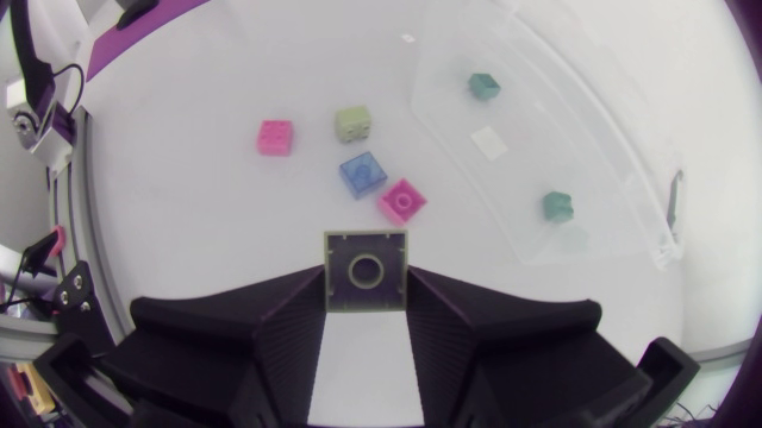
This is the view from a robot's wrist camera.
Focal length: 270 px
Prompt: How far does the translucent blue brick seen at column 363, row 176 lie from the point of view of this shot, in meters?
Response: About 0.242 meters.

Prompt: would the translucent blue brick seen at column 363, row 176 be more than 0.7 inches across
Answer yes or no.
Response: yes

